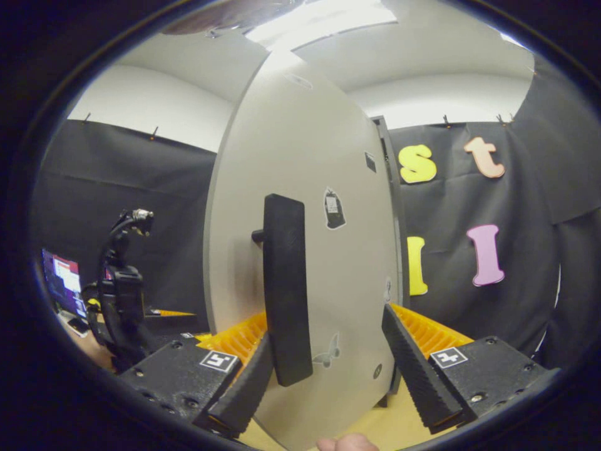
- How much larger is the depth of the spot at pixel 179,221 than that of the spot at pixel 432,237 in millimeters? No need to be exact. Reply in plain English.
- The spot at pixel 179,221 sits 330 millimeters further back.
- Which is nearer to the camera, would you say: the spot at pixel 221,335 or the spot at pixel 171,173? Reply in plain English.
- It's the spot at pixel 221,335.
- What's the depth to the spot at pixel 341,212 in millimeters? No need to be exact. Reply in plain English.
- About 227 millimeters.
